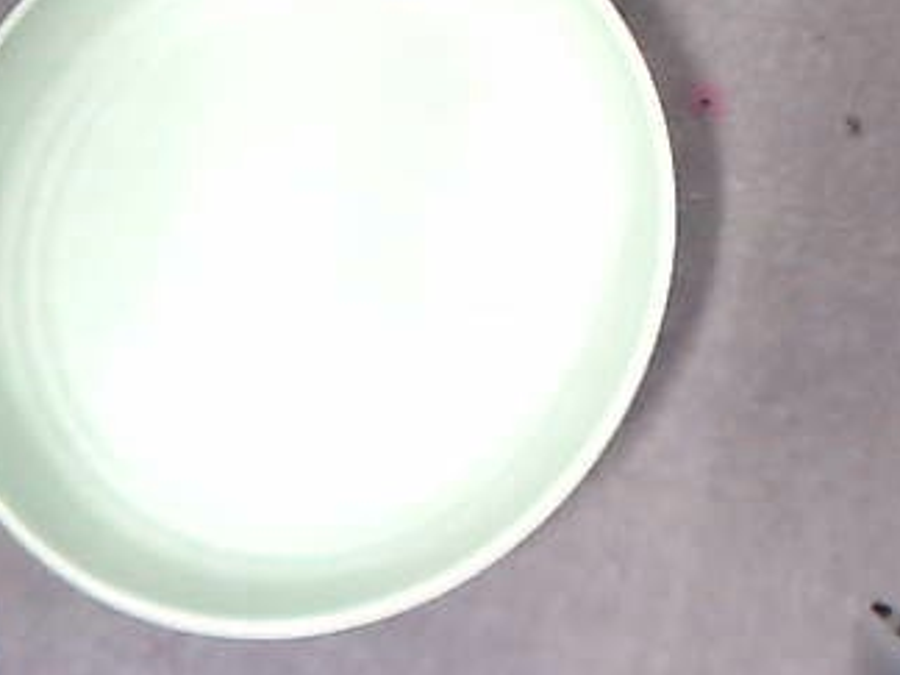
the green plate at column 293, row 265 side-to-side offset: 41 mm to the left
